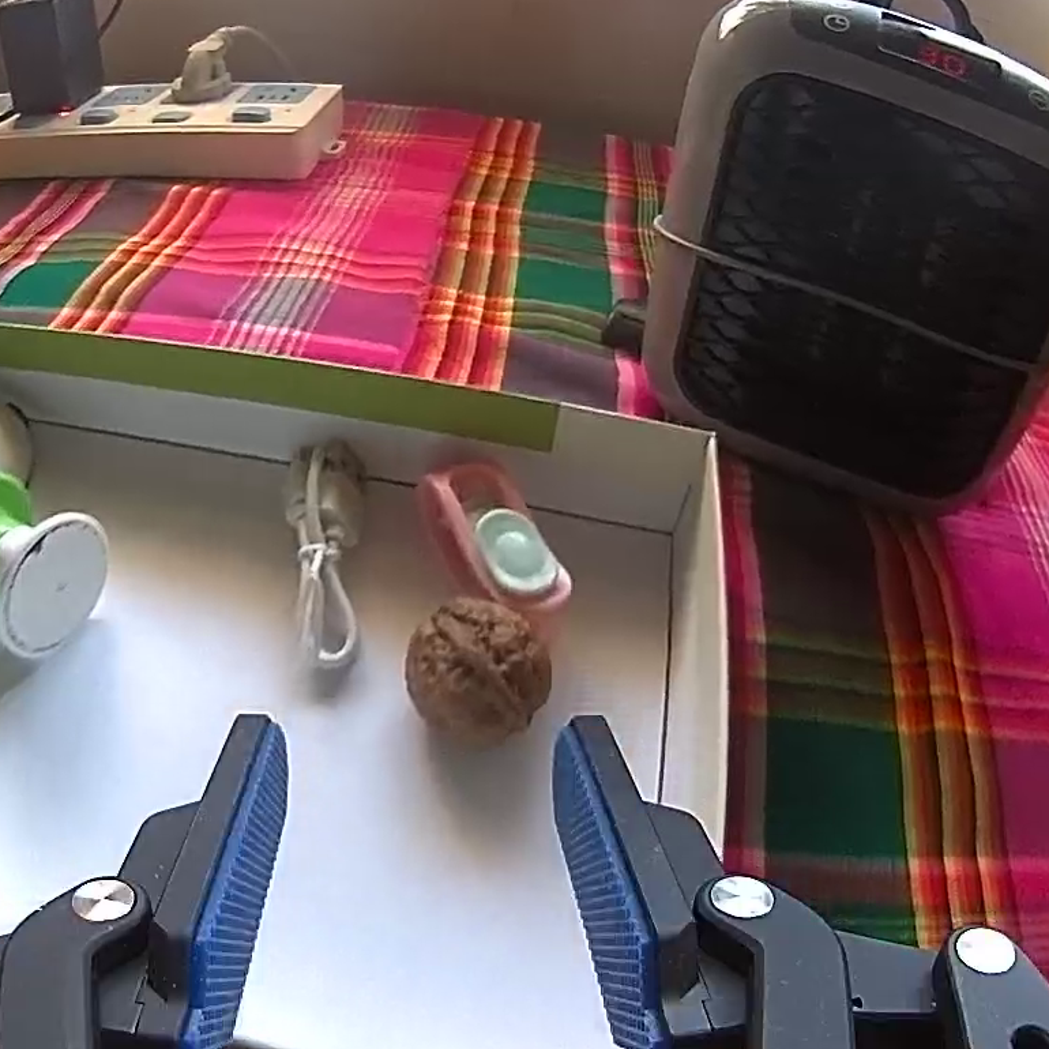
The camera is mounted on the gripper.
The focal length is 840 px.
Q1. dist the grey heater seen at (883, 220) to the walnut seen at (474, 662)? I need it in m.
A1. About 0.140 m.

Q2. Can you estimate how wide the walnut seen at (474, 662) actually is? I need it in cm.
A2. About 2.9 cm.

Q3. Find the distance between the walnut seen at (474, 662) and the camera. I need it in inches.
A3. About 6.1 in.

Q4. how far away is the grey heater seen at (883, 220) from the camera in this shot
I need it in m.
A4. About 0.165 m.

